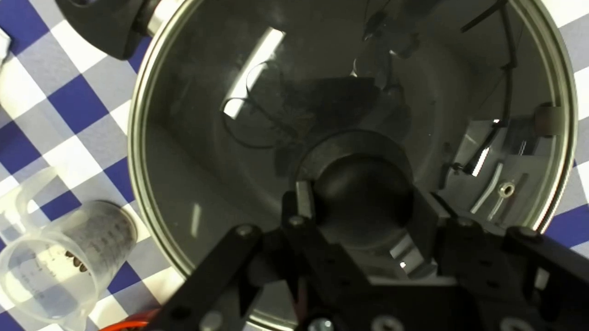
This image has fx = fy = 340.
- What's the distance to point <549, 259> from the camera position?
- 10.5 cm
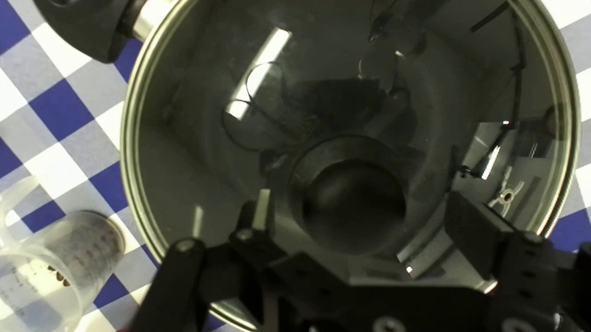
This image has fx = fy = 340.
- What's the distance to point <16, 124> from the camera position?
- 30.4 cm
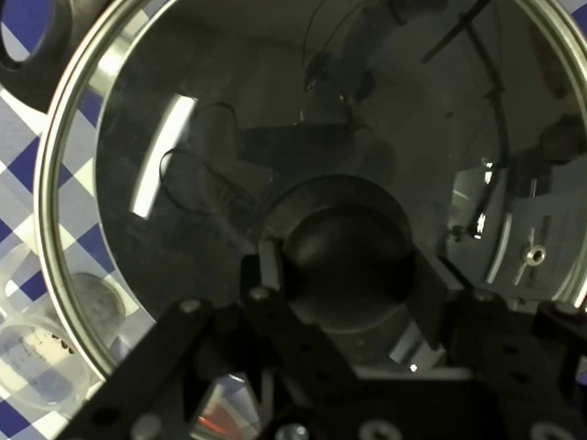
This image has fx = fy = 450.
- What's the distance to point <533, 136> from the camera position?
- 20.4 cm
